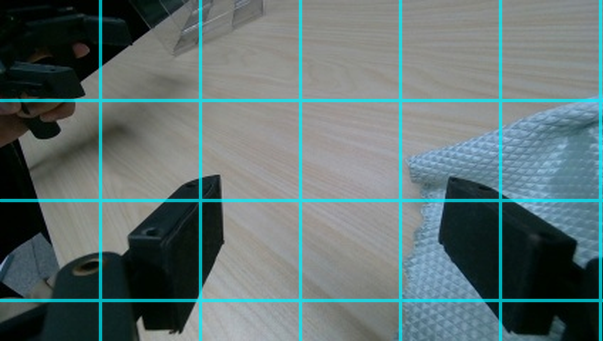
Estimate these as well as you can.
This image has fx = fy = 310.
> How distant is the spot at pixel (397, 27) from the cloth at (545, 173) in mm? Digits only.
192
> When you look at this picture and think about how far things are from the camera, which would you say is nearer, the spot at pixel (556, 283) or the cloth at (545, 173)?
spot at pixel (556, 283)
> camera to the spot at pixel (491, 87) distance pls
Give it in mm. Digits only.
181
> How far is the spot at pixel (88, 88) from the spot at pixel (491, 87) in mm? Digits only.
571
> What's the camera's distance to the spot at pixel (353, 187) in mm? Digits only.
173
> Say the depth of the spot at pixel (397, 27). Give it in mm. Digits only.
261
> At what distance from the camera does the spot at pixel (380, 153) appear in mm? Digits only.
181
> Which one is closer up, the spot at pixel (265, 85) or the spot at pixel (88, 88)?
spot at pixel (265, 85)
